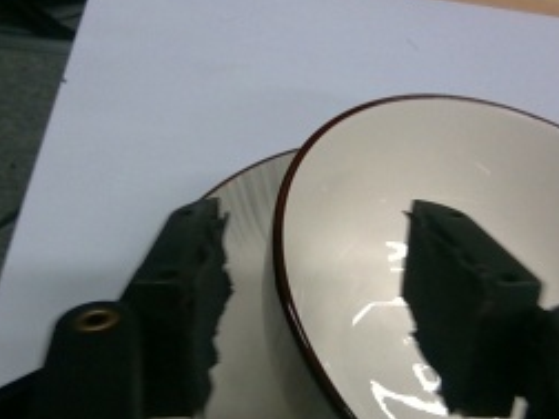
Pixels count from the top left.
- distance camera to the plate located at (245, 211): 6in.
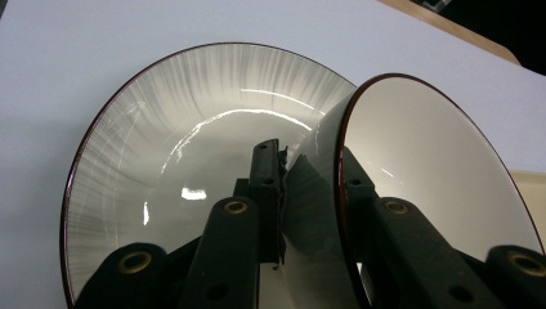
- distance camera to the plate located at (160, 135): 5in.
